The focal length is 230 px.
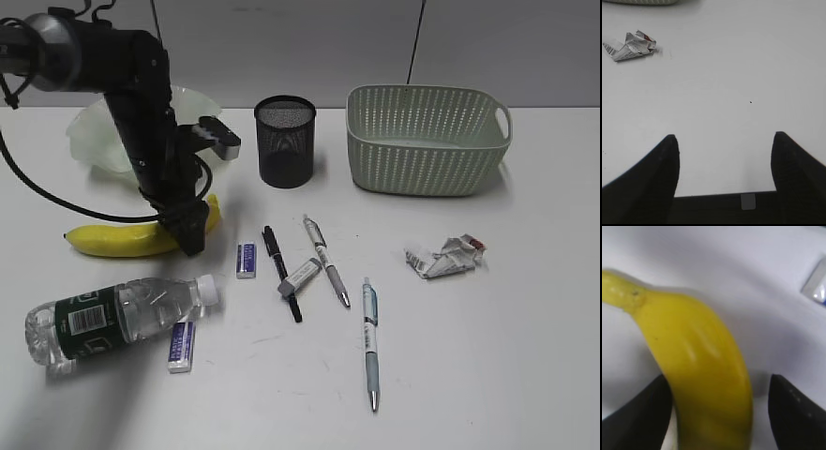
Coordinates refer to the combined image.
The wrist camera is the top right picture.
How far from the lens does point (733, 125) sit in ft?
1.11

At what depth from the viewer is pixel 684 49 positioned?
0.40m

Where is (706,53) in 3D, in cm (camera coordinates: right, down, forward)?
(-1.3, -10.1, 39.8)

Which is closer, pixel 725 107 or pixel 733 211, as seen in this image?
pixel 733 211

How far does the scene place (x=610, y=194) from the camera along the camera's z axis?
7.2cm

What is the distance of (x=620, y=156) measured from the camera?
1.057 feet

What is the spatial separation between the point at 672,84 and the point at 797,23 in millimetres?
264

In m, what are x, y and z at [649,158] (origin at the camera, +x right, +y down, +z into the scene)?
(-0.025, 0.018, 0.094)

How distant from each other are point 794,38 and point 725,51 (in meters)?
0.13

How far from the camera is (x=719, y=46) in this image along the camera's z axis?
405 mm

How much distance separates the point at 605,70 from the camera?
385 mm

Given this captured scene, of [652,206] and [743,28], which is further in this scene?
[743,28]

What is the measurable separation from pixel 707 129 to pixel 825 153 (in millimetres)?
171

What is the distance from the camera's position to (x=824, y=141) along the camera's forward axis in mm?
325

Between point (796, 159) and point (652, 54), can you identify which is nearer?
point (796, 159)

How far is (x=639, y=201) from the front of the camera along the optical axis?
7.1 cm

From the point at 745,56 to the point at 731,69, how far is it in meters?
0.04
